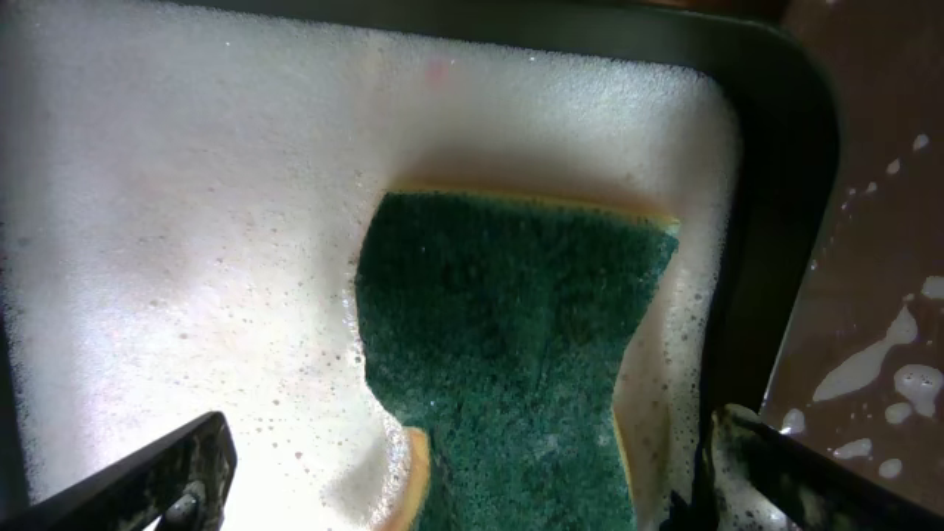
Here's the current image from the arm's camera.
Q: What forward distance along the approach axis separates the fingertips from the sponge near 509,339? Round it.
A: Roughly 1 inch.
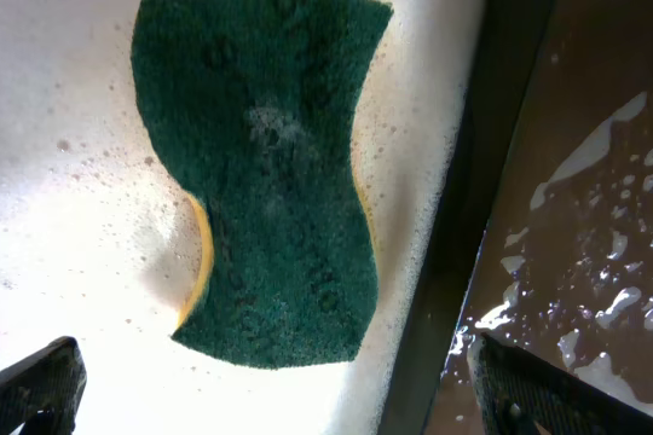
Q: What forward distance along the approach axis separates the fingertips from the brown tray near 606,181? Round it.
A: Roughly 3 inches.
